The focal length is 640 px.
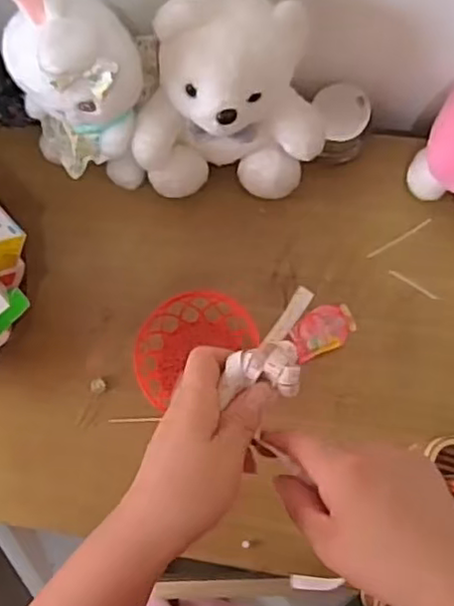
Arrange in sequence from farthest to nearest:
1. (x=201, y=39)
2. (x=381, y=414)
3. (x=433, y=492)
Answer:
(x=381, y=414) > (x=201, y=39) > (x=433, y=492)

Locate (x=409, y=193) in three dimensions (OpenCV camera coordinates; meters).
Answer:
(0.194, -0.109, 0.761)

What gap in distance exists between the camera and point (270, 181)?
0.732m

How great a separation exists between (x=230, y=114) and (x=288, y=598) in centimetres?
84.3

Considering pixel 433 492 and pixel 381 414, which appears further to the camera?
pixel 381 414

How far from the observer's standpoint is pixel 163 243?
749 mm

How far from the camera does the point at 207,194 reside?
76.5 cm

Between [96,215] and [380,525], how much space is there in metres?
0.564

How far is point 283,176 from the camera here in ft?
2.394

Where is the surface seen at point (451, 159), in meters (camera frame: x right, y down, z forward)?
(0.217, -0.131, 0.701)

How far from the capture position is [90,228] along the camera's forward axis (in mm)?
786

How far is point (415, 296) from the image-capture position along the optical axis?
74.1 cm

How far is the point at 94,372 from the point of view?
2.377 ft

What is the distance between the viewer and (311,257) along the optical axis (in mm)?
754

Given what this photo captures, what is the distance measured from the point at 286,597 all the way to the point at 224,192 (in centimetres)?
73.8

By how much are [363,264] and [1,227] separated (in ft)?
1.277

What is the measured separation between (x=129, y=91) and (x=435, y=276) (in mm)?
371

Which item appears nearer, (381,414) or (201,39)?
(201,39)

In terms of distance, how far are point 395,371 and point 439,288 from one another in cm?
9.9

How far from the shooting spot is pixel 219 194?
765 millimetres

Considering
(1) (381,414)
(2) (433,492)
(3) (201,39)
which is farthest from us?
(1) (381,414)

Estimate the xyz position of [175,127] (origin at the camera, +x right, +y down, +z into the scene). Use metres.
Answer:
(-0.057, -0.171, 0.708)
